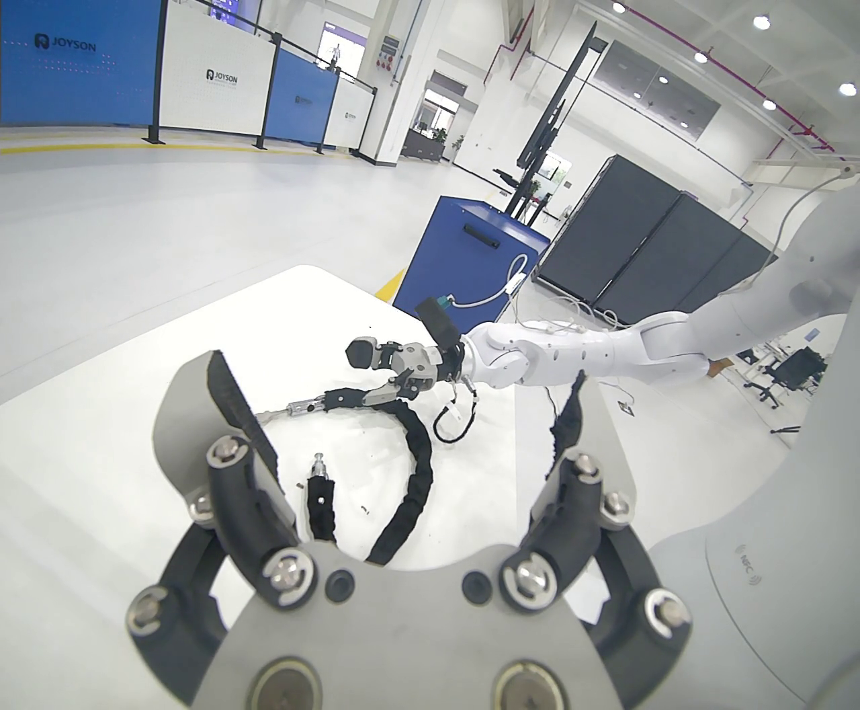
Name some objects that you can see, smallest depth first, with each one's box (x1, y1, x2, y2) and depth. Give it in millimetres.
- blue metal cabinet: [394, 196, 549, 333]; 1162 mm
- white barrier panel: [160, 2, 275, 135]; 2773 mm
- dark grey partition panel: [677, 234, 769, 313]; 3085 mm
- dark grey partition panel: [595, 194, 748, 323]; 3288 mm
- dark grey partition panel: [535, 156, 679, 303]; 3319 mm
- blue barrier panel: [265, 50, 337, 143]; 3917 mm
- white barrier panel: [324, 77, 373, 148]; 4862 mm

